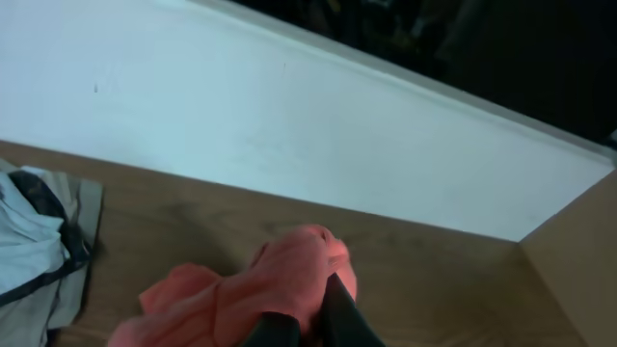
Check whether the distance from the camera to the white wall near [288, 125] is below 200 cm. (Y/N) Y
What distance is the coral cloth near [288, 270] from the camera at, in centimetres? 8.2 cm, roughly.
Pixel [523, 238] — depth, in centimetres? The camera is 103.8 cm from pixel [523, 238].
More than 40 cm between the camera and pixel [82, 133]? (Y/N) Y
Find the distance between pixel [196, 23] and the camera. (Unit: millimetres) That's 499 mm.
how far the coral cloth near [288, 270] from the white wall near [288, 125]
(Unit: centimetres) Around 57.5 cm, point to point.
